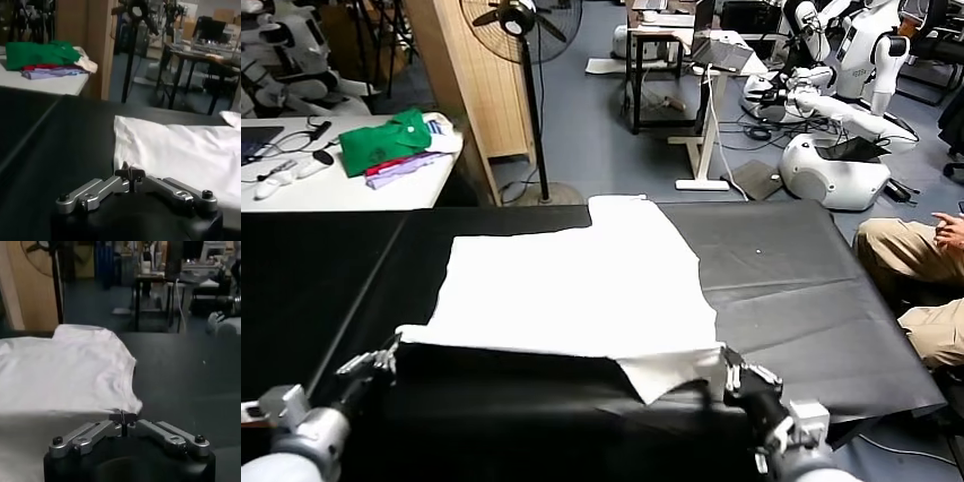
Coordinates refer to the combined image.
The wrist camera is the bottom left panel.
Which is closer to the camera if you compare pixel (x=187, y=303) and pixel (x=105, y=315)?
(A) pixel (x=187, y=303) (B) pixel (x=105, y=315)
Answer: (A)
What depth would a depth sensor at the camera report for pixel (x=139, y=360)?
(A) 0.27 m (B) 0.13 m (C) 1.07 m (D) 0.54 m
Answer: (D)
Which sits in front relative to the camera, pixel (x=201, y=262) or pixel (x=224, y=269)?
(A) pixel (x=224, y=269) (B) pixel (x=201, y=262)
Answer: (A)
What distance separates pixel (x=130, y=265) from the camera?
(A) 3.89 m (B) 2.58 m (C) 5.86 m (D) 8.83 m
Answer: (C)
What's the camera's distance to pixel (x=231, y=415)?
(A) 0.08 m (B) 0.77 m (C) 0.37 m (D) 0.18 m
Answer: (C)
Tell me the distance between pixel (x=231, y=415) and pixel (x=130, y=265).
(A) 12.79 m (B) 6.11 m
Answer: (B)
